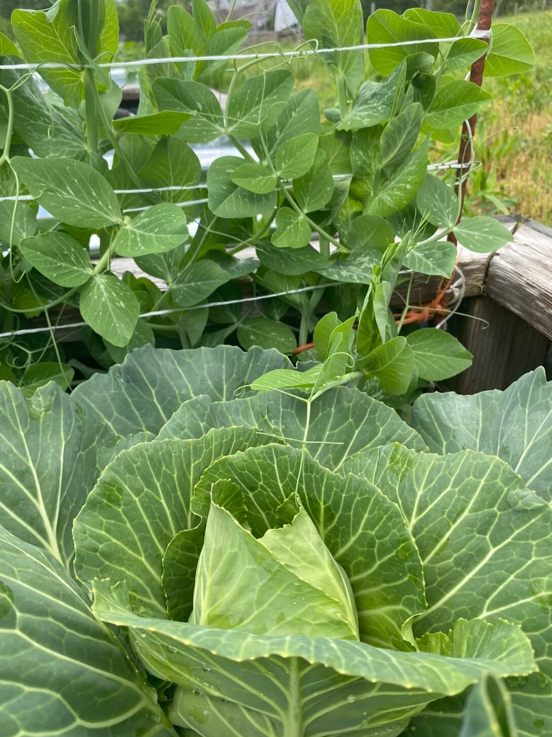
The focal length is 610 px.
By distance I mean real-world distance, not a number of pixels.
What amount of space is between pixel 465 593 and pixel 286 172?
0.57 metres

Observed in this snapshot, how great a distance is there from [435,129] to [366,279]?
24cm

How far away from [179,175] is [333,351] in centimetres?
37

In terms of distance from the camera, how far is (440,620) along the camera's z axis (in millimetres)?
566

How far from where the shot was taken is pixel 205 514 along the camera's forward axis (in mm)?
563

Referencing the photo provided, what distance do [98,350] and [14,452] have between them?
0.33 m

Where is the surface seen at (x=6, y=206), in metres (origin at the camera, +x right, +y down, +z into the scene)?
(-0.36, -0.22, 0.82)

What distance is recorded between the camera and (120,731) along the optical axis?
19.7 inches

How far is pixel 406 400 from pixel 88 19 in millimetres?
683

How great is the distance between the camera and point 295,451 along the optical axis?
57 centimetres

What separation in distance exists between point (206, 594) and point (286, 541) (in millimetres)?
81

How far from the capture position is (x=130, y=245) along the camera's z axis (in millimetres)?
756

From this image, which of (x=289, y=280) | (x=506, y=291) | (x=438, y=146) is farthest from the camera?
(x=438, y=146)

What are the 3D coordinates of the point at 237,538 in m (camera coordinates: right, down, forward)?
(-0.03, 0.13, 0.48)

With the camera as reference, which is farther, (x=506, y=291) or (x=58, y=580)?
(x=506, y=291)

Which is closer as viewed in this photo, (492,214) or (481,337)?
(481,337)

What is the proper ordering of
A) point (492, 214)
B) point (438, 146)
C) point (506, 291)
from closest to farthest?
1. point (506, 291)
2. point (492, 214)
3. point (438, 146)

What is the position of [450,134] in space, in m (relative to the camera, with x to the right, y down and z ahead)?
(0.28, -0.37, 0.98)

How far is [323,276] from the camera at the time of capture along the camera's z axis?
97 centimetres

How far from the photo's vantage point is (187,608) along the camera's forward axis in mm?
581

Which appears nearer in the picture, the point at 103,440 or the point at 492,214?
the point at 103,440

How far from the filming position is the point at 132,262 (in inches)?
44.2

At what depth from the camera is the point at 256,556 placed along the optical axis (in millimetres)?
470
